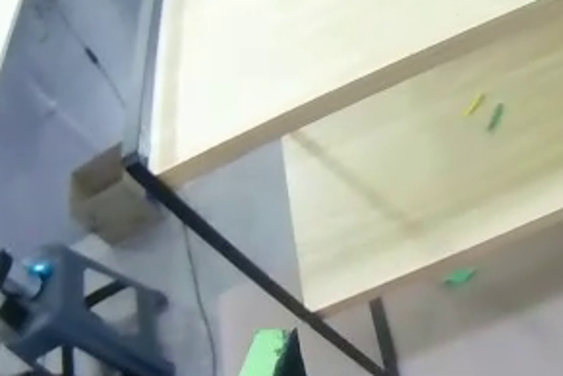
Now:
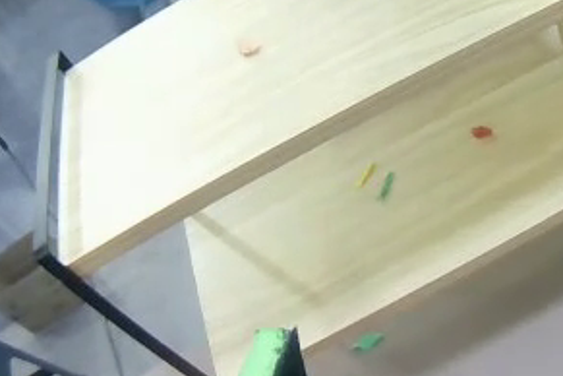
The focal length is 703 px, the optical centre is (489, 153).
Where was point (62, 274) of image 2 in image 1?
[152, 183]
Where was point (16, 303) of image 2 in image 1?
[96, 214]
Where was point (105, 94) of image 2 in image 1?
[208, 2]
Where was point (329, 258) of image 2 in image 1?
[430, 187]
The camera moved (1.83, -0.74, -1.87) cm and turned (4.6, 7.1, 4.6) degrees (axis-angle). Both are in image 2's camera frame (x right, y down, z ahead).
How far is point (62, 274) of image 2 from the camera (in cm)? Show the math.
In image 1: (152, 183)
Lens distortion: too large to triangulate
Depth ≈ 34.0 cm
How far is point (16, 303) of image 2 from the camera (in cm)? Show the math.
In image 1: (96, 214)
Lens distortion: too large to triangulate
Depth ≈ 175.1 cm
